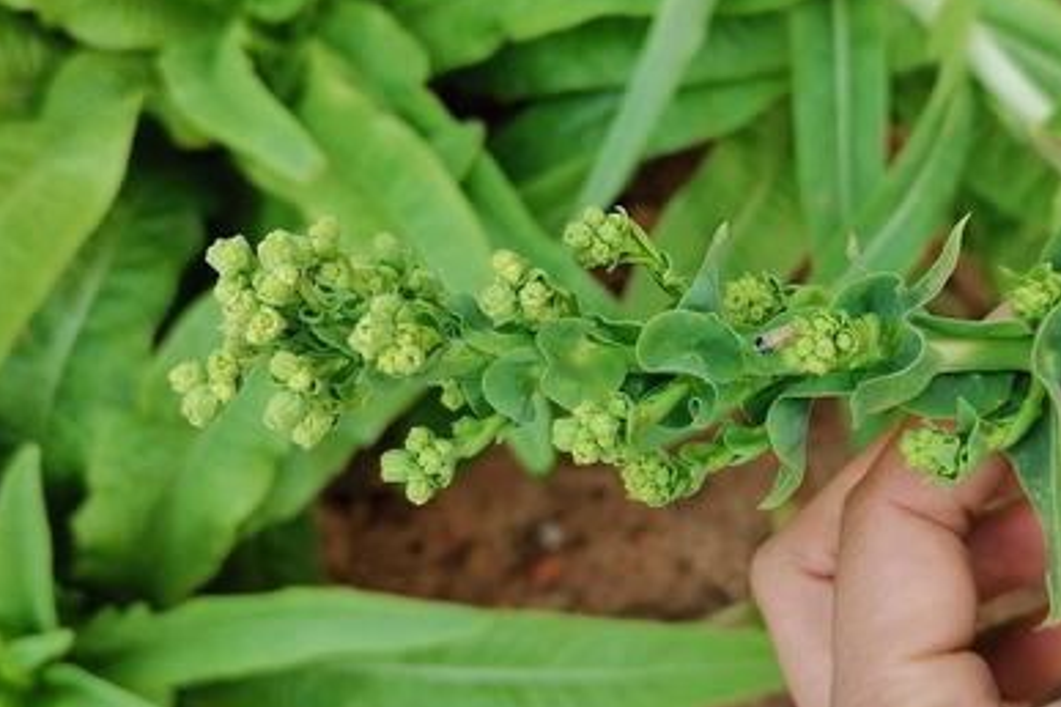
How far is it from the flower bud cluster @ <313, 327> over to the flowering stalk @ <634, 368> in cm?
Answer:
5.6 cm
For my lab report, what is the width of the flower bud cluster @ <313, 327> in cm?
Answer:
3.4 cm
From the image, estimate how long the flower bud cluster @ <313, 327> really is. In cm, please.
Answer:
4.8 cm
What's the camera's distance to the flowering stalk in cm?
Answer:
43.6 cm
